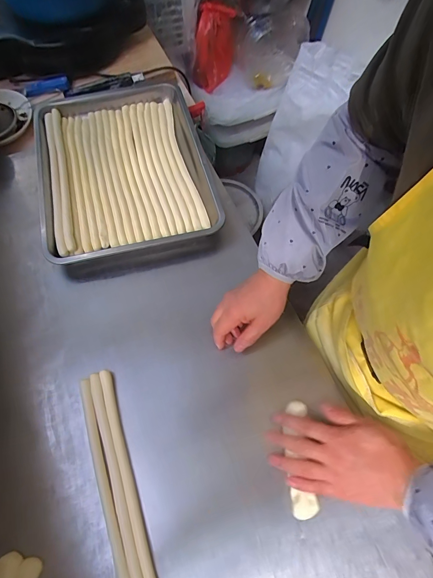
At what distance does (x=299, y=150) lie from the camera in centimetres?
120.4

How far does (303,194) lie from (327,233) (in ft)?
0.20

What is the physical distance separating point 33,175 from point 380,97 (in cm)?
67.3

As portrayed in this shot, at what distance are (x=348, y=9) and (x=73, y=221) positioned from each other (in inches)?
44.63

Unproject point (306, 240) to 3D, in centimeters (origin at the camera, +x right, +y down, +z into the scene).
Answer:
(11.6, -6.5, 44.4)

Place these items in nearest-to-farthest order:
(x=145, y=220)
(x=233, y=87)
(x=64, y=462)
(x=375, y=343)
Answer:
(x=375, y=343), (x=64, y=462), (x=145, y=220), (x=233, y=87)

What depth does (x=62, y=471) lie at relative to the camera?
1.466 feet

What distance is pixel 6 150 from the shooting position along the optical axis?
72.0cm

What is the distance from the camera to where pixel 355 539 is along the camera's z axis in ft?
1.45

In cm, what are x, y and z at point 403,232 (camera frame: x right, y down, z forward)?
(16.2, -5.0, 30.4)

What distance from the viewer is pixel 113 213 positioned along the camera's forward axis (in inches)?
24.66

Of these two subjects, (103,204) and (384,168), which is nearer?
(384,168)

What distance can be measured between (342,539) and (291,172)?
1191 mm

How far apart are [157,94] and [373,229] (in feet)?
2.13

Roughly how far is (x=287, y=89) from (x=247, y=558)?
1.26 m

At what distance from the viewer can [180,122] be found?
2.411 ft

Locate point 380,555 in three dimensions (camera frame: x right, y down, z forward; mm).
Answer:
(212, 353, 437)

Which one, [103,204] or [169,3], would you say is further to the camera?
[169,3]

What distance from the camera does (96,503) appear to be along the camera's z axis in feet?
1.44

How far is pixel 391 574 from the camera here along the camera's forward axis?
43.1cm

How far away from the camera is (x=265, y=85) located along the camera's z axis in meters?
1.30

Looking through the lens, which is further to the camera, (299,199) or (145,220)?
(145,220)

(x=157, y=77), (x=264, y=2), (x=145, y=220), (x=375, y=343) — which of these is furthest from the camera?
(x=264, y=2)
